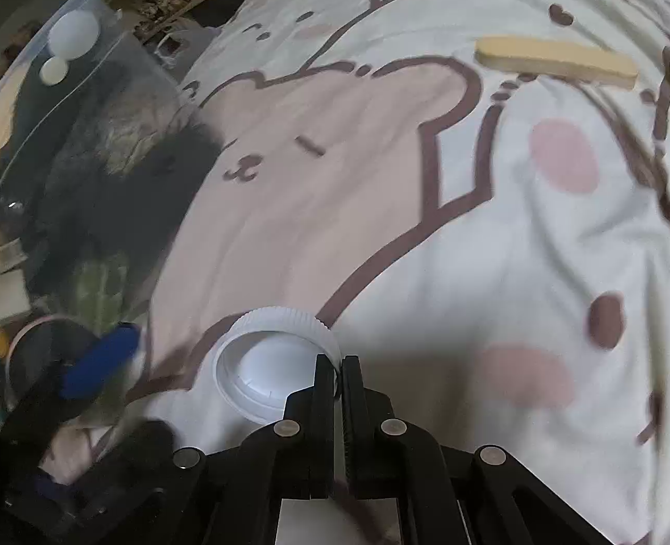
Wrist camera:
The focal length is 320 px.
From the camera, how far is the spot at (162, 399) in centimetres? Round it. Say it as you would aloud. Twenty centimetres
From the camera's point of view, which is nearer: the spot at (71, 233) or the spot at (555, 195)? The spot at (555, 195)
distance camera the spot at (127, 383)
Use centimetres. Round it. Say it as you would aloud. Twenty-two centimetres
need distance the spot at (162, 399) to the spot at (71, 233)
Use centimetres. Round it. Say it as you would aloud. Fourteen centimetres
Between the spot at (246, 310) and the spot at (209, 264), what's closest to the camera? The spot at (246, 310)
At what distance from the camera does the spot at (94, 93) appear in centimetres? Round it. Say it as you would aloud. Fifteen centimetres
Between the spot at (555, 195) and the spot at (246, 310), what's the distance in centimetres? Round it. Say it as you would aloud. Nineteen centimetres
